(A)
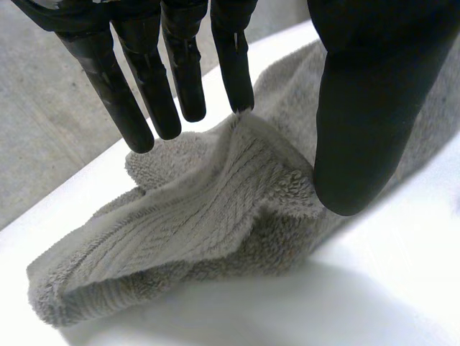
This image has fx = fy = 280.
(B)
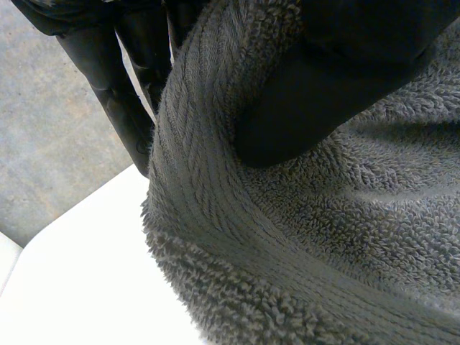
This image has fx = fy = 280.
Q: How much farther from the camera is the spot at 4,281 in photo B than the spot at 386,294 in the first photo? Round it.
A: 26 centimetres.
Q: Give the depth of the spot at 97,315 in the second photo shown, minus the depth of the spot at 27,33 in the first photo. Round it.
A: -25 centimetres.
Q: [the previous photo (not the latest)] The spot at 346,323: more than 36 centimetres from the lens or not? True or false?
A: False.
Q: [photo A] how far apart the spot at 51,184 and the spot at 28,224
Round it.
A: 11 centimetres.
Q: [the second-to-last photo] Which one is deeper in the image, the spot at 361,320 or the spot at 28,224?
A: The spot at 28,224.
